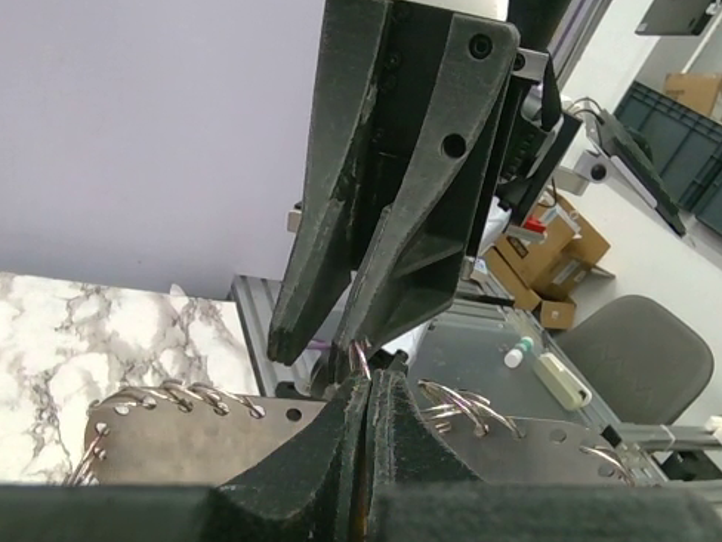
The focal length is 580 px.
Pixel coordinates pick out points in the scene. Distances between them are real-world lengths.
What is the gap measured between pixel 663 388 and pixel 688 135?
4.678 ft

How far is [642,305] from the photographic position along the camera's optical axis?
1.585 metres

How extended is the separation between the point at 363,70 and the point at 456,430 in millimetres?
117

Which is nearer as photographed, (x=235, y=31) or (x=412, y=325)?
(x=412, y=325)

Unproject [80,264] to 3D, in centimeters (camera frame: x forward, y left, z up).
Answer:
(72.1, 33.6, 0.7)

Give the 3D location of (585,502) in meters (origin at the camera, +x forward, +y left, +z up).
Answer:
(0.031, -0.013, -0.013)

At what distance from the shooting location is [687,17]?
27.02 inches

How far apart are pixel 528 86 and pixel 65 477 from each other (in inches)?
18.01

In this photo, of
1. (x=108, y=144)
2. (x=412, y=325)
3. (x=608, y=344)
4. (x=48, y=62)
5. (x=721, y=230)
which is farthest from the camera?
(x=721, y=230)

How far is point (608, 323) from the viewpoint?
161.9 centimetres

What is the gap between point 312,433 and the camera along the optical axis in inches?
3.87

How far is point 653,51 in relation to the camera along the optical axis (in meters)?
2.679

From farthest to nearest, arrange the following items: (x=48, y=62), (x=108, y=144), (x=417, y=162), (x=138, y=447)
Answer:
(x=108, y=144) → (x=48, y=62) → (x=417, y=162) → (x=138, y=447)

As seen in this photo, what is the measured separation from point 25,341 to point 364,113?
0.516 metres

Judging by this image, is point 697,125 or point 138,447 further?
point 697,125

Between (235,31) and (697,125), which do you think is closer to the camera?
(235,31)

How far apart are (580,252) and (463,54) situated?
2.899m

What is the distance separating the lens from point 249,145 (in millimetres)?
712

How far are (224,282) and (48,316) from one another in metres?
0.237

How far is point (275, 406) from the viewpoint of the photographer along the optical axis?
0.160m

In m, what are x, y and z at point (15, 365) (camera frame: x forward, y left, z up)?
(0.548, 0.317, -0.087)

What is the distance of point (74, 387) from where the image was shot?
1.810 feet

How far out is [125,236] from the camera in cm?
72.2
